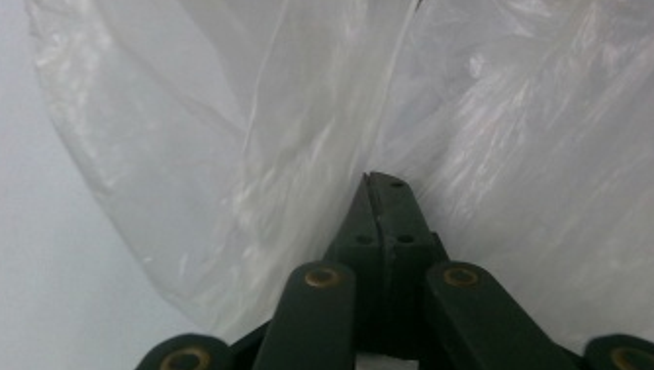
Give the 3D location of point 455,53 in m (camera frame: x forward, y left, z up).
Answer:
(0.129, -0.039, 0.040)

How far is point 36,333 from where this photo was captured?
14.9 centimetres

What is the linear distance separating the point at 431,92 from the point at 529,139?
0.03 m

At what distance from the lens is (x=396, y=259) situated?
0.259 ft

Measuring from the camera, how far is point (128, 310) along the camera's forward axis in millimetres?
139

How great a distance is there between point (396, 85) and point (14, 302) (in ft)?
0.51

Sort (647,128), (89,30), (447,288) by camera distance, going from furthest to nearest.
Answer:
(89,30) → (647,128) → (447,288)

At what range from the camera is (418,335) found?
8.1cm

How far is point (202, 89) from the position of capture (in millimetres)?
151

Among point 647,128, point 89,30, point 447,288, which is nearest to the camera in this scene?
point 447,288

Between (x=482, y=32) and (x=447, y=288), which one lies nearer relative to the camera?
(x=447, y=288)

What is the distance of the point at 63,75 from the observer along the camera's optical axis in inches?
5.99

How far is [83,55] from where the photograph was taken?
0.15m

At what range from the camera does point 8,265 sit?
154 mm

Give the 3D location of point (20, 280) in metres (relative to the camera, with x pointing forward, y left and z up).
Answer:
(0.152, 0.111, -0.035)

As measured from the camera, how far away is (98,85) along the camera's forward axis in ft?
0.49

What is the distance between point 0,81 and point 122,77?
53 mm

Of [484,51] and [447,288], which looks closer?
[447,288]

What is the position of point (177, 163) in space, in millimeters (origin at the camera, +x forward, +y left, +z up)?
(149, 52, 8)

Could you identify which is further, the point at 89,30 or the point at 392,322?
the point at 89,30

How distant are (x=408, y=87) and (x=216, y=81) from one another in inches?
2.68

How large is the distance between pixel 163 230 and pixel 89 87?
5.9 cm

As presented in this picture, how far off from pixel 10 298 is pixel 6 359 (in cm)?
2.1
